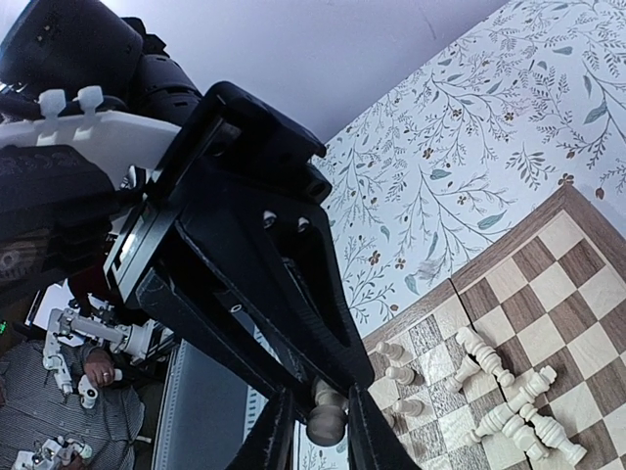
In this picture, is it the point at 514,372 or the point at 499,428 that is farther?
the point at 514,372

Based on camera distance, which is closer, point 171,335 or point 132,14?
point 132,14

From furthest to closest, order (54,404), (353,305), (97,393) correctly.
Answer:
(97,393) → (54,404) → (353,305)

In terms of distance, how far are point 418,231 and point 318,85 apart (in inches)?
16.89

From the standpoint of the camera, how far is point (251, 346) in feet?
0.346

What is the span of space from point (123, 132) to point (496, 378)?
27.2 cm

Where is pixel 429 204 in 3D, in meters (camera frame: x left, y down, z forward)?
(-0.141, -0.035, 0.391)

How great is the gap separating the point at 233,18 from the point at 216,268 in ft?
2.069

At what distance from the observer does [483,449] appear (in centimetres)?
18.8

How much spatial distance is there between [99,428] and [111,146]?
1036 millimetres

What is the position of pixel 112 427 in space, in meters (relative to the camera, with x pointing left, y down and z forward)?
(0.600, 0.579, 0.752)

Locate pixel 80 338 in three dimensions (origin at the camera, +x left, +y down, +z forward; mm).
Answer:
(760, 343, 865)

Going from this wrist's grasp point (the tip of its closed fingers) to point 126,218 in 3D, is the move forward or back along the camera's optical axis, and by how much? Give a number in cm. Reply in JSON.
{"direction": "forward", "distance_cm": 2.5}

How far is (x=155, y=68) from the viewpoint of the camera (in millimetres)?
151

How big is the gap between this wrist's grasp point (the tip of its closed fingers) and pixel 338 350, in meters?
0.018

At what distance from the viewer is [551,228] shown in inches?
9.05

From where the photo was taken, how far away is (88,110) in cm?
7.1

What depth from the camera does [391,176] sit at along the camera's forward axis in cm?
47.5

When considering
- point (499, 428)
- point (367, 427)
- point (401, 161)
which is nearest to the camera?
point (367, 427)

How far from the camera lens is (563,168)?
0.262 m

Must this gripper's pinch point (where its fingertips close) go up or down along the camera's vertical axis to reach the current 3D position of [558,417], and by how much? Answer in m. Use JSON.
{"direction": "down", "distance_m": 0.073}

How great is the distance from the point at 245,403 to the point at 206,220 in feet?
1.550

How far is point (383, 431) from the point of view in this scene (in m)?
0.067

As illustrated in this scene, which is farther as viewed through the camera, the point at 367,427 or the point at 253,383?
the point at 253,383

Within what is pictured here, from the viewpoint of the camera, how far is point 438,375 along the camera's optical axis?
0.252 metres

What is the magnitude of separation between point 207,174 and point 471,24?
2.193ft

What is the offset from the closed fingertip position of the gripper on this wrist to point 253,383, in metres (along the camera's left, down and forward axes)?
(0.022, -0.002, 0.009)
